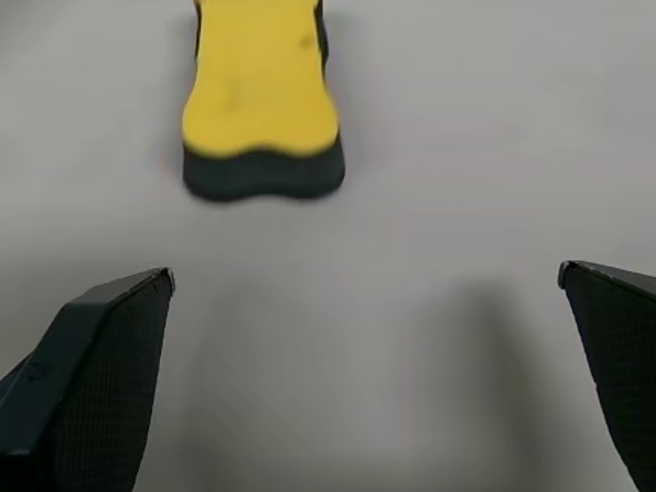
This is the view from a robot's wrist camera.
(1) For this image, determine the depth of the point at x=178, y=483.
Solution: ~106 mm.
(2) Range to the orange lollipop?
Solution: I don't see an orange lollipop.
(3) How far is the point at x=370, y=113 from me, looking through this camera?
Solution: ~160 mm.
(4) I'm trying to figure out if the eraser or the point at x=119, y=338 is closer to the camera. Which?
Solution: The point at x=119, y=338.
